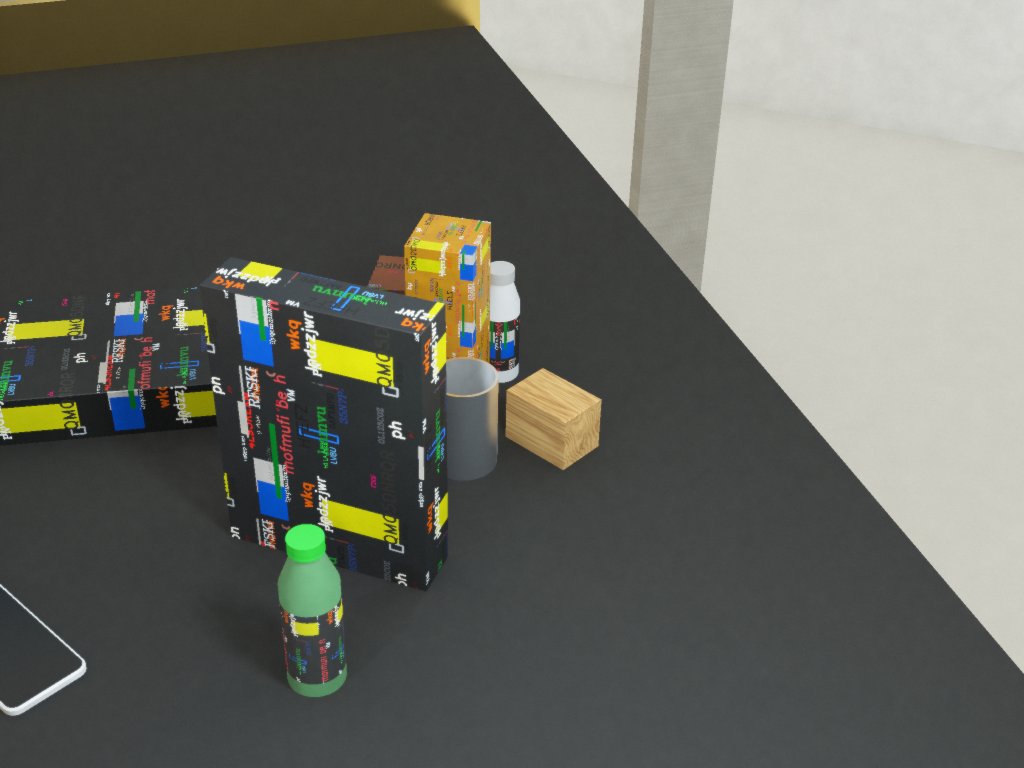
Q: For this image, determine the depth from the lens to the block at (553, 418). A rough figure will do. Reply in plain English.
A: In camera coordinates, the block at (553, 418) has a depth of 1.4 meters.
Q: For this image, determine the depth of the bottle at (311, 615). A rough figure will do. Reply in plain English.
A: In camera coordinates, the bottle at (311, 615) has a depth of 1.1 meters.
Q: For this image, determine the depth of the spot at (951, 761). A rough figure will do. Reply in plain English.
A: In camera coordinates, the spot at (951, 761) has a depth of 1.1 meters.
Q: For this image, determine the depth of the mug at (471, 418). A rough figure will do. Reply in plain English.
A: In camera coordinates, the mug at (471, 418) has a depth of 1.3 meters.
